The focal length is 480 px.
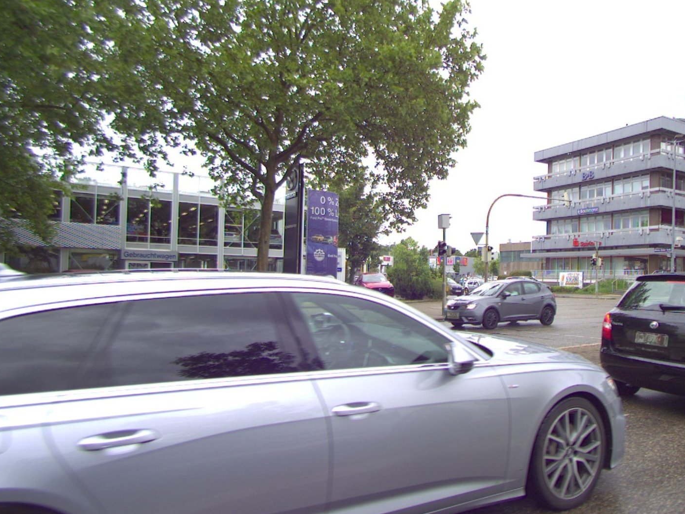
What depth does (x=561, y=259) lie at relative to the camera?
60.5 meters

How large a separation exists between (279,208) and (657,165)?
1672 inches

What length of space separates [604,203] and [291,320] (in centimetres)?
5954

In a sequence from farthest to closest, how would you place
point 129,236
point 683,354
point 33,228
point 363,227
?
point 363,227, point 129,236, point 33,228, point 683,354

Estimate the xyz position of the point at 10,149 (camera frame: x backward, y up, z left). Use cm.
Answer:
(-1539, 303, 978)

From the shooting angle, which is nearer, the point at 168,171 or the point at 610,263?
the point at 168,171

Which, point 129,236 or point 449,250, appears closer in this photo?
point 449,250

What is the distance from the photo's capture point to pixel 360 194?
41.2 meters

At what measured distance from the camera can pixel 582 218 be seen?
5774 cm

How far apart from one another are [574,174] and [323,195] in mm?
39540

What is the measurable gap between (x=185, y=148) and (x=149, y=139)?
1.42 meters

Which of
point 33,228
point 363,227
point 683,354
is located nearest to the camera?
point 683,354

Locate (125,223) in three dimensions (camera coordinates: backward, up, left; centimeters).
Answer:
(-2730, 170, 1159)

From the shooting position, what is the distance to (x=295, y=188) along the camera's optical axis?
21.3m

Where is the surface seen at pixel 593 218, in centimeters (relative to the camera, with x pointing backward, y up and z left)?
(-5620, 452, -3056)

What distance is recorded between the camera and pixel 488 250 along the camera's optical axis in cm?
2654

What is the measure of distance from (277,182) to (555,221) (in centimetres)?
5408

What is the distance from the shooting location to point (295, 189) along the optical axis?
21.4 metres

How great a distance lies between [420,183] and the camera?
17.7m

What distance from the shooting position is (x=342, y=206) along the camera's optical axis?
135 feet

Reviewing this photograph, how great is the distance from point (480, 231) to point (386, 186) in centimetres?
1075

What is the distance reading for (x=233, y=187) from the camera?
2080 centimetres

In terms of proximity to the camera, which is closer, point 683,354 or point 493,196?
point 683,354
